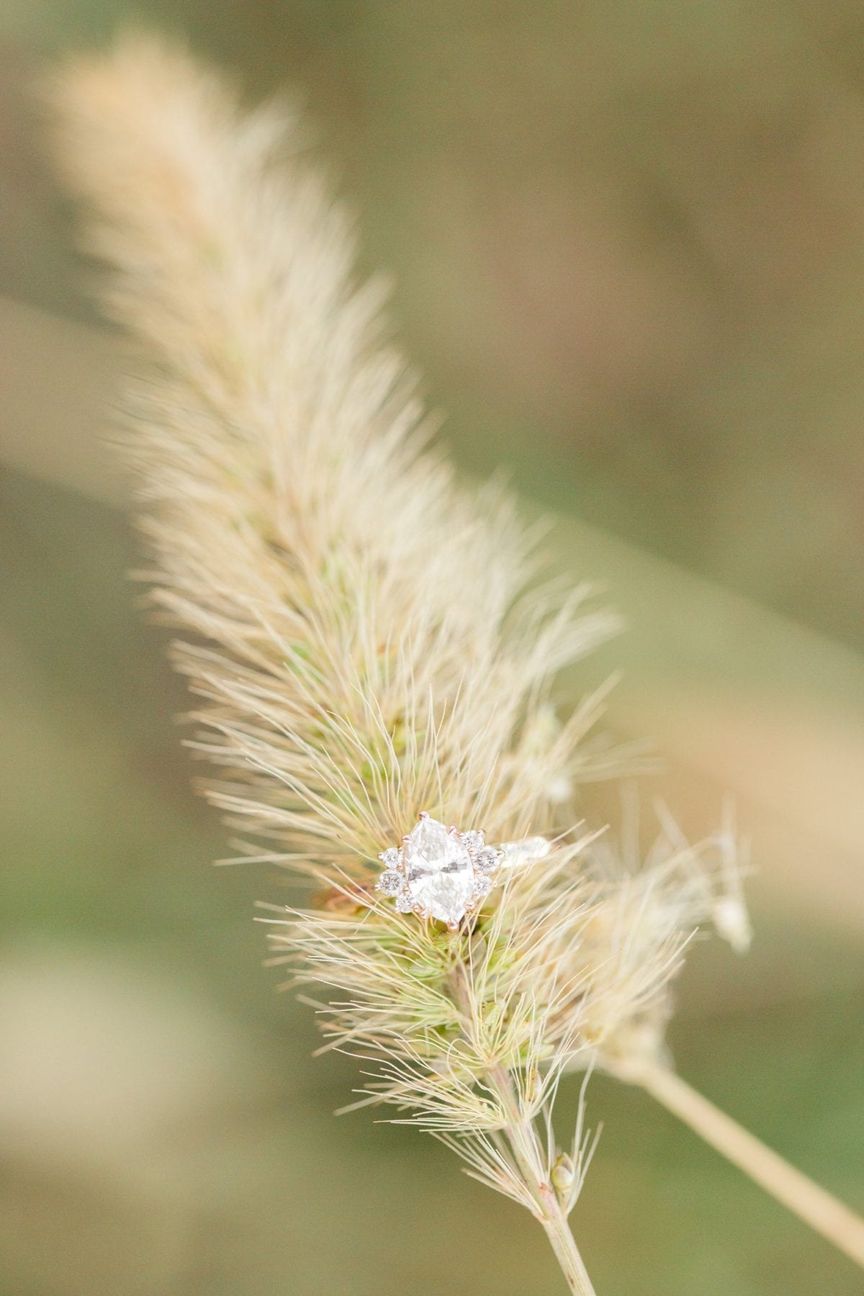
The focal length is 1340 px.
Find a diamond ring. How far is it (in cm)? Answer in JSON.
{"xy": [450, 868], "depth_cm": 11.4}
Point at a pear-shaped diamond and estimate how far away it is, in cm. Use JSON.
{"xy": [438, 871], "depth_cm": 11.4}
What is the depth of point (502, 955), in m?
0.12
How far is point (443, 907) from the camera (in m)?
0.12
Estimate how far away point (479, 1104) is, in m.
0.12
